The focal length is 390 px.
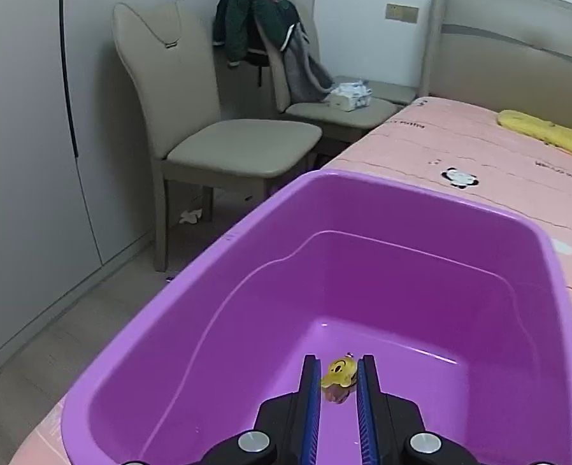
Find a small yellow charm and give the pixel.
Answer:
[340,373]

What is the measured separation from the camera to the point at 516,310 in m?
0.31

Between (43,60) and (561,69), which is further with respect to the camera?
(561,69)

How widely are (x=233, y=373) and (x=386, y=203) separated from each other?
8.74 inches

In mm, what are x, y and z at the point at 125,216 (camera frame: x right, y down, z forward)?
(-565, -63, 1295)

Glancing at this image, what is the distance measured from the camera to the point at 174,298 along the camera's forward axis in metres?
0.23

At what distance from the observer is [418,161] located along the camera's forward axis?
0.94 metres

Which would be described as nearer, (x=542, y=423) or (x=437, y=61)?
(x=542, y=423)

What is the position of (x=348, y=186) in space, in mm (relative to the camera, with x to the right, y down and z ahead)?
(64, -48, 396)

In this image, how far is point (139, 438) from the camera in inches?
7.65

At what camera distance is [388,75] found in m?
1.93

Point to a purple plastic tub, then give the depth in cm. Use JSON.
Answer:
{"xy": [562, 289], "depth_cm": 23.6}

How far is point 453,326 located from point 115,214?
1.16 metres

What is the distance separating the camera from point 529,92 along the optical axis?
55.13 inches

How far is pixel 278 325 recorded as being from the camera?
37.4 cm

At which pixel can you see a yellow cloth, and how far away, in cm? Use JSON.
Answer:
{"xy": [549, 133], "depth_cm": 127.3}

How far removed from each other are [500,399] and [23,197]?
1.15m

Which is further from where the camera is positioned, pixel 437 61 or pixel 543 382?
pixel 437 61

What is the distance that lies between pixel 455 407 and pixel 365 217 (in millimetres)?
225

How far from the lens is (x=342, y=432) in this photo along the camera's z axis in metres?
0.33
